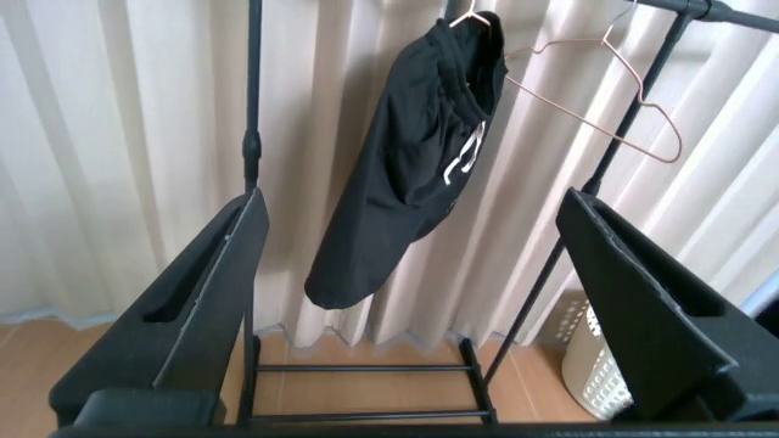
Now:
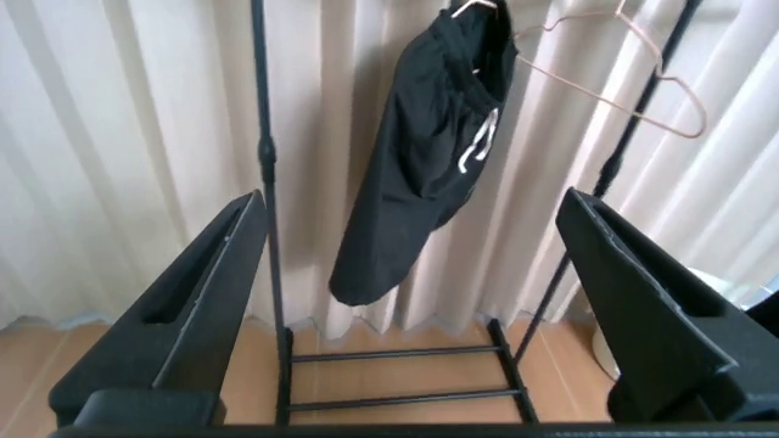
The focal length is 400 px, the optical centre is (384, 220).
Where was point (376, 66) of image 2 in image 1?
[368, 74]
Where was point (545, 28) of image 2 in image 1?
[534, 51]
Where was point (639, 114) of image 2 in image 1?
[620, 138]
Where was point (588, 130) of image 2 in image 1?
[569, 154]
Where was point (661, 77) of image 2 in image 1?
[642, 103]
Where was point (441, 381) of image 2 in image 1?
[410, 398]
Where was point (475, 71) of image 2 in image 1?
[466, 83]
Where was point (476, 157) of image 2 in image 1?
[461, 169]
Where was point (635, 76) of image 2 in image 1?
[617, 102]
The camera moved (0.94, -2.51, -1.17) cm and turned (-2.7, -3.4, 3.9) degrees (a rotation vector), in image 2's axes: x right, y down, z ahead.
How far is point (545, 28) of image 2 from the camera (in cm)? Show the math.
Match in image 1: (534, 51)
Lens distortion: small
Corrected for the turn = (534, 51) rotated by (2.7, 3.4, -3.9) degrees = (552, 13)
Parallax in y = 13 - 28 = -15 px
Pixels from centre = 13 - 220 = -207 px
Depth = (focal length · move down - pixels from centre · move ahead) / parallax = (400 · (-2.51) - (-207) · (-1.17)) / (-15) = (-1004 - 242.19) / (-15) = -1246.19 / (-15) = 83.1 cm
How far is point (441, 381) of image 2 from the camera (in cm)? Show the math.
Match in image 1: (410, 398)
Lens distortion: small
Corrected for the turn = (410, 398) rotated by (2.7, 3.4, -3.9) degrees = (444, 374)
Parallax in y = 374 - 381 = -7 px, too small to triangulate
Depth ≈ 134.0 cm
